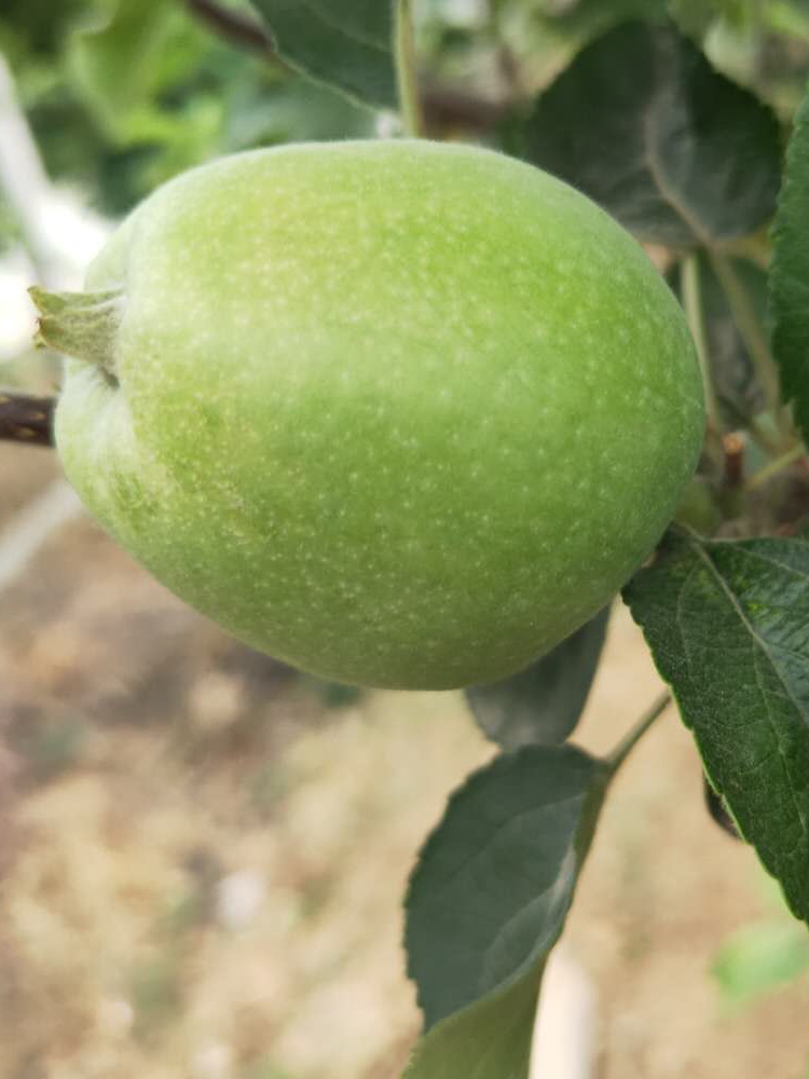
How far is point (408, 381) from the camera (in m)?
0.10
